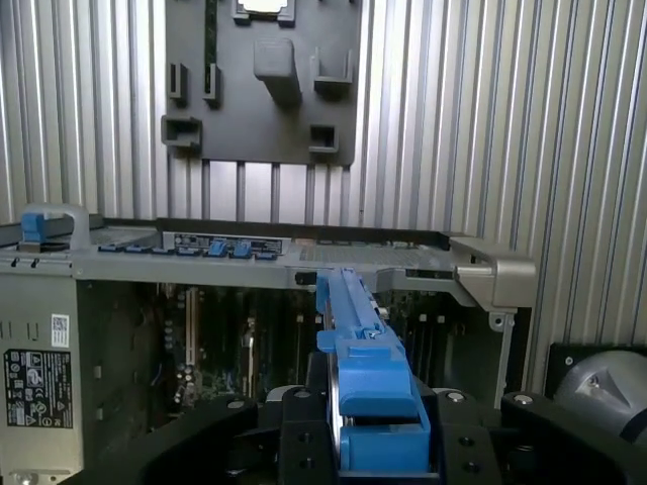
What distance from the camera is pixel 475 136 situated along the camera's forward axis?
45.7 cm

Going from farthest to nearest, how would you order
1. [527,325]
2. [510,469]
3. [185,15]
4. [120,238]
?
[185,15] > [120,238] > [527,325] > [510,469]

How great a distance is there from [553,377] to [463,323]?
6.97 inches

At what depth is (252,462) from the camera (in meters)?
0.105

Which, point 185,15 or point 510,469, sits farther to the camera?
point 185,15

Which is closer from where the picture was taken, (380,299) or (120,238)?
(120,238)

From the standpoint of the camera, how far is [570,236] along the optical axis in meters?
0.474

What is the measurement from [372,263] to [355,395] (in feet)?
0.739

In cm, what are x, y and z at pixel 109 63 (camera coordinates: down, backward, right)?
(-20.3, -43.5, -23.4)

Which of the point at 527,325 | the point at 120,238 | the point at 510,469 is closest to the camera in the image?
the point at 510,469

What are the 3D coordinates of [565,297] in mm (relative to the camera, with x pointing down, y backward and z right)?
(60, -485, 296)

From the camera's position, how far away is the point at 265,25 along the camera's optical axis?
428mm

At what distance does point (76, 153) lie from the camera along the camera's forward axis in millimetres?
444

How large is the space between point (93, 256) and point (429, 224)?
1.122 feet

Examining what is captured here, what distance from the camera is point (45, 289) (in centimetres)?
29.4

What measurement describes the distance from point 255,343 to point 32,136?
1.111 ft

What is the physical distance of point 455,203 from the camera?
18.33 inches

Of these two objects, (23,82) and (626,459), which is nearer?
(626,459)

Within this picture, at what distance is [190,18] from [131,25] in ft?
0.220

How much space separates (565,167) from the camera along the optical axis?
46.4cm

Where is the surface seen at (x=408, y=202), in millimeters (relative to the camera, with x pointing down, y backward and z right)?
(-53, -464, 99)

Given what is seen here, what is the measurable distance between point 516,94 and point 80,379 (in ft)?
1.690

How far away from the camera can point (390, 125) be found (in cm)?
45.3
